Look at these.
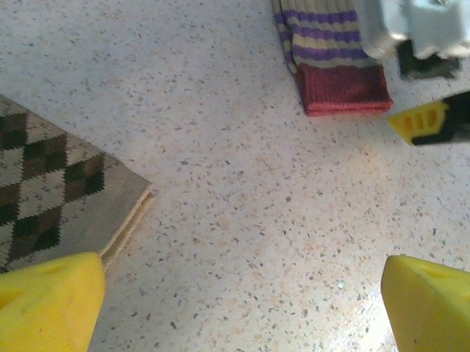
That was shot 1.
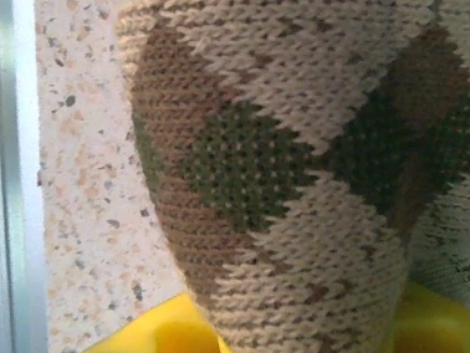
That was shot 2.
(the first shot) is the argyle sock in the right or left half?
left
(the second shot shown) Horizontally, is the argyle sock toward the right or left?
right
